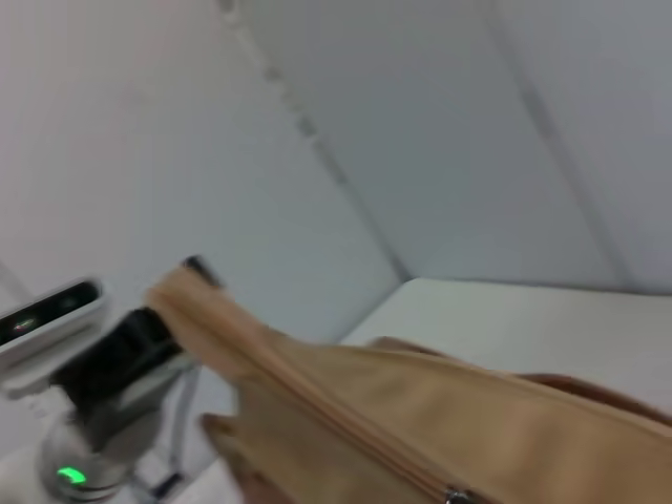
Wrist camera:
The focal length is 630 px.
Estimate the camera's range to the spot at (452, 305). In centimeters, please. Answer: Maybe 85.3 centimeters.
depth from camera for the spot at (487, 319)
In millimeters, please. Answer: Depth: 771 millimeters.
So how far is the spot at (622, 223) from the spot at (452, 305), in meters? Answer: Roughly 0.278 meters.
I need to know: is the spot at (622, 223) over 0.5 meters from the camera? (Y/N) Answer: Y
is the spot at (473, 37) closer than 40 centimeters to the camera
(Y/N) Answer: N
